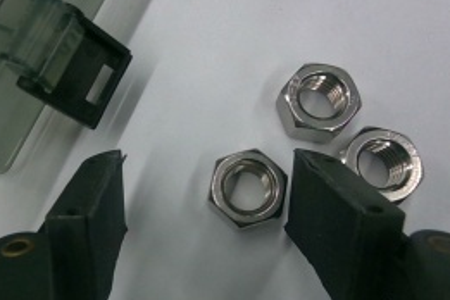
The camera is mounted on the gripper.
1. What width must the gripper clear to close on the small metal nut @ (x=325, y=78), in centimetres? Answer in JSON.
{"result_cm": 2.0}
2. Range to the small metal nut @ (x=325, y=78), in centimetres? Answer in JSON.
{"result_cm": 11.1}
